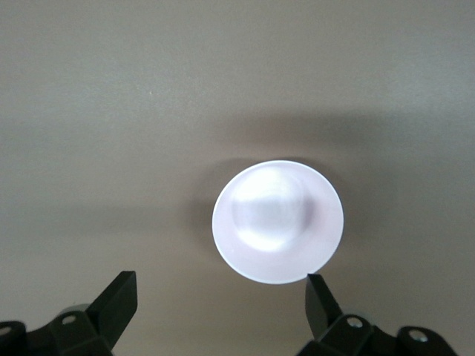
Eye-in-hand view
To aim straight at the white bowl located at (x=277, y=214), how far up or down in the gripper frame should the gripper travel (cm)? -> up 1.5 cm
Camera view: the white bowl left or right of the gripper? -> right
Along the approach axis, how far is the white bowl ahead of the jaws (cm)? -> 13.7 cm
